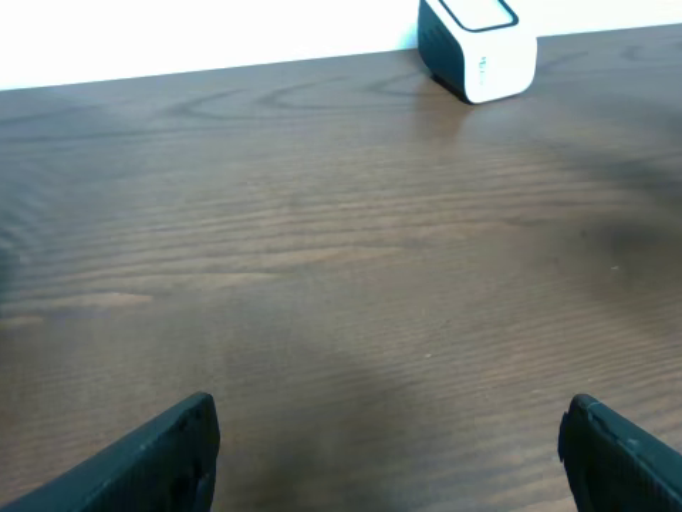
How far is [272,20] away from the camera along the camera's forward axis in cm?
52.8

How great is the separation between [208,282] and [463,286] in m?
0.162

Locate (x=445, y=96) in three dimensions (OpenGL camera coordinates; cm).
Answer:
(11.0, 16.8, -47.6)

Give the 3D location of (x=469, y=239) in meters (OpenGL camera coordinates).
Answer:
(0.090, 0.011, -0.316)

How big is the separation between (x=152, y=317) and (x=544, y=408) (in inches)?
8.91

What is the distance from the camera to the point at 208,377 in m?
0.252

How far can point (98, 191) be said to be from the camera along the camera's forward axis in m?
0.383

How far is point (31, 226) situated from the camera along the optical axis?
0.355m

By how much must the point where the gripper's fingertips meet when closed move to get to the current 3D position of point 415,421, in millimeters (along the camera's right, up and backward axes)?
(28, -48, -129)

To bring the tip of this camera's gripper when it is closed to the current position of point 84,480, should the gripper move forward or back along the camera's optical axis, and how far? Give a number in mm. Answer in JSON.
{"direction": "back", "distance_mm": 29}

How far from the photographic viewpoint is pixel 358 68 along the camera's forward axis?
0.531 metres

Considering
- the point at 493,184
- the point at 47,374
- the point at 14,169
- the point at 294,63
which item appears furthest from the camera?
the point at 294,63

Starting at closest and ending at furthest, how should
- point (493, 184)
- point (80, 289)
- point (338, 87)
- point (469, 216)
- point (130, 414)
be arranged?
point (130, 414) < point (80, 289) < point (469, 216) < point (493, 184) < point (338, 87)

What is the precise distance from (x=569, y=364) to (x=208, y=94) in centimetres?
43.4

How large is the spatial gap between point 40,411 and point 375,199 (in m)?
0.241

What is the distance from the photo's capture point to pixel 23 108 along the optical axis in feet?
1.620

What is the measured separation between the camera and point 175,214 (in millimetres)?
356

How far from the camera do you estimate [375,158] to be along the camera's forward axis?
0.395 meters

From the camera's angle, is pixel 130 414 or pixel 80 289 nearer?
pixel 130 414

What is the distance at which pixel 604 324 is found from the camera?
25.5 cm

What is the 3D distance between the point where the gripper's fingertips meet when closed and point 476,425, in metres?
0.146

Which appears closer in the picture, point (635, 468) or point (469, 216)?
point (635, 468)

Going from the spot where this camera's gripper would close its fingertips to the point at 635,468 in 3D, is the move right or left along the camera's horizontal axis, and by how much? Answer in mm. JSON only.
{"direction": "right", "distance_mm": 35}

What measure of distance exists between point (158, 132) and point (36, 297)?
199 millimetres

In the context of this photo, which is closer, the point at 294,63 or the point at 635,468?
the point at 635,468

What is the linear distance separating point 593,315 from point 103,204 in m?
0.356

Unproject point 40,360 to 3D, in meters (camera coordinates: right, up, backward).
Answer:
(-0.164, -0.057, -0.268)
